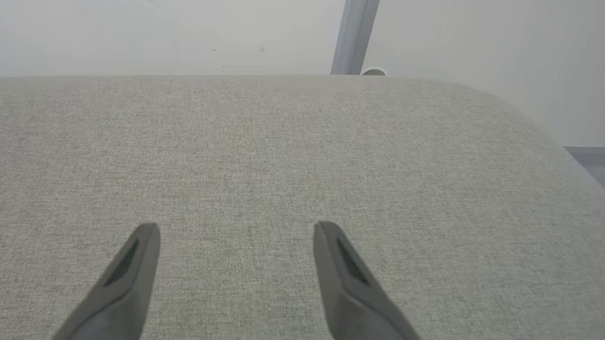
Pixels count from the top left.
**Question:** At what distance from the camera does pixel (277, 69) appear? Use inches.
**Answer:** roughly 22.1 inches

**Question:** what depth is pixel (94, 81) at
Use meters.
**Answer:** roughly 0.320 meters

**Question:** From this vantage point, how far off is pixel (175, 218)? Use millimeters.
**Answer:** roughly 208 millimeters

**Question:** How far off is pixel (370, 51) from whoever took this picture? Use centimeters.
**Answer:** roughly 58.9 centimeters

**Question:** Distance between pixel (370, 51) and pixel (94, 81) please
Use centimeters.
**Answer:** roughly 40.6 centimeters

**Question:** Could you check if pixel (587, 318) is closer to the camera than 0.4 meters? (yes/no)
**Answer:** yes

